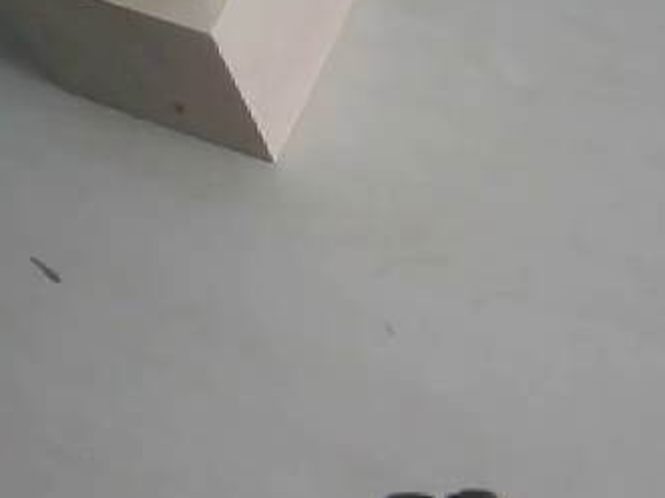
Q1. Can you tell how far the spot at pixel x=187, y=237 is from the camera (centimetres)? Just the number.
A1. 34.0

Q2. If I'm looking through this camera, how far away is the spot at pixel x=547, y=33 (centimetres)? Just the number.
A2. 34.6

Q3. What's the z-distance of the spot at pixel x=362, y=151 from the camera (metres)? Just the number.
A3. 0.341

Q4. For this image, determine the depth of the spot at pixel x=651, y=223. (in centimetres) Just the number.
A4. 31.5

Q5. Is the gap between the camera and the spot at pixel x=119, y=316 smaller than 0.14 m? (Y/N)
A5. N

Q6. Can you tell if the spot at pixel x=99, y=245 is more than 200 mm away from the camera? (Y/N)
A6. Y

